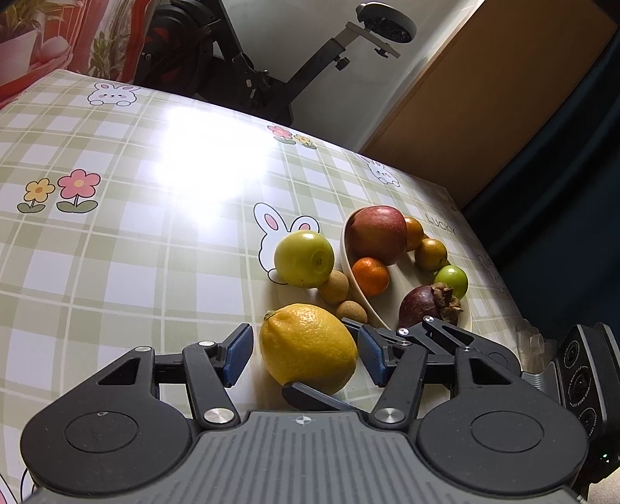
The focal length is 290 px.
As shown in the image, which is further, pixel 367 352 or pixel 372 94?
pixel 372 94

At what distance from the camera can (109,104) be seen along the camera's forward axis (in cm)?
26.3

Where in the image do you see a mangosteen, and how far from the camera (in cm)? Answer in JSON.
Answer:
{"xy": [430, 306], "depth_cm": 23.9}

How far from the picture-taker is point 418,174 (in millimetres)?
694

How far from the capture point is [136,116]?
0.900 feet

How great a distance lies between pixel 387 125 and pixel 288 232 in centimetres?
50.8

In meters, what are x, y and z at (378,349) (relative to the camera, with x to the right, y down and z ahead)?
(0.030, 0.035, 0.112)

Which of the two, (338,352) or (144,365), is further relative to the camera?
(338,352)

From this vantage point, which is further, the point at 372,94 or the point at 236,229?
the point at 372,94

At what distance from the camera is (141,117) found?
0.913ft

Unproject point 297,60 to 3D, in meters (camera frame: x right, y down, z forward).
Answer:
(-0.031, -0.890, 1.056)

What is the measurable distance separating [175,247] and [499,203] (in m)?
0.749

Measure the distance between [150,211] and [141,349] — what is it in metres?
0.161

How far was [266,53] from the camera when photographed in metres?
1.039

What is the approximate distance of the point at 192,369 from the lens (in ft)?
0.269

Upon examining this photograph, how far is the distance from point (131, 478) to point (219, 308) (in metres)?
0.166

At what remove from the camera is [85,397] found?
0.055 metres

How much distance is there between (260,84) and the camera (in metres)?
0.725
